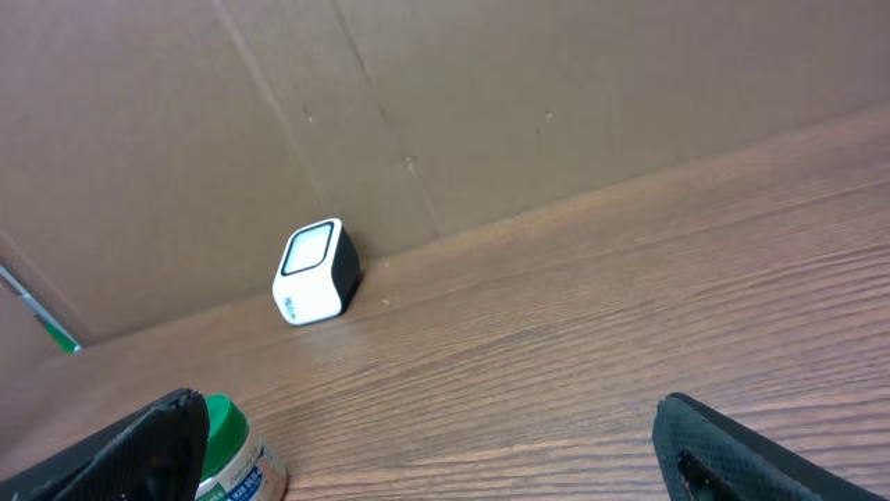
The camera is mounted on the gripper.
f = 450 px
the green-lidded jar at pixel (242,472) left-right offset from the gripper axis: Left 13.9 cm
vertical error from the gripper's centerline to the green-lidded jar at pixel (242,472), wrist view: Down 19.9 cm
the green-lidded jar at pixel (242,472) forward separation from the jaw tips along the gripper's pointing direction: 14.5 cm
